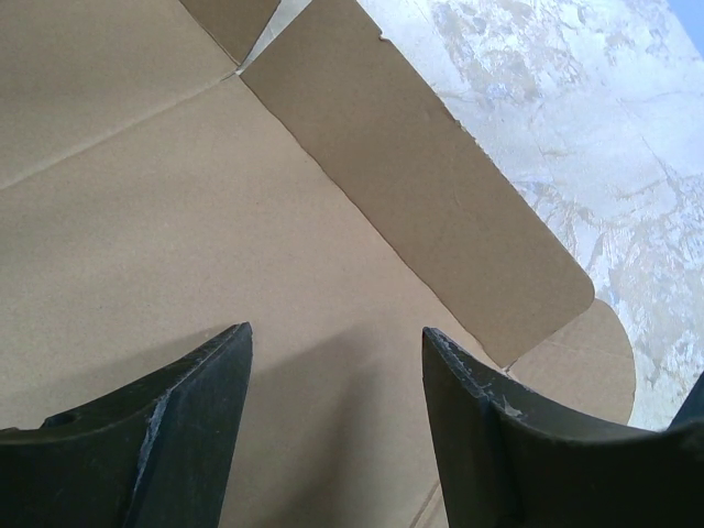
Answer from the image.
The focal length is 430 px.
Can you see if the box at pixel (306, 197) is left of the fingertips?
yes

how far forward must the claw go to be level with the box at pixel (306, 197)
6 cm

